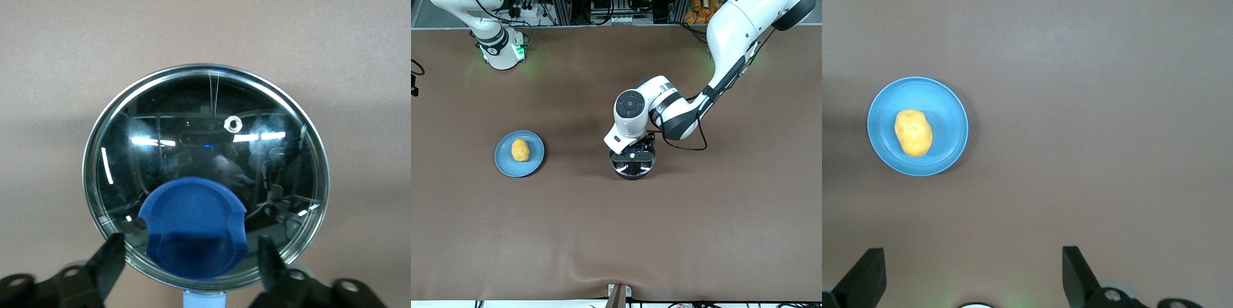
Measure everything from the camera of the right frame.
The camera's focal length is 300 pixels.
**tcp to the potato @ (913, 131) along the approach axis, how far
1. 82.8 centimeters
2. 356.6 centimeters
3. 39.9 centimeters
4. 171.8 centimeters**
3. 39.9 centimeters

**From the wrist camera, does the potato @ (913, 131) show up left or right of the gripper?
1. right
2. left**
2. left

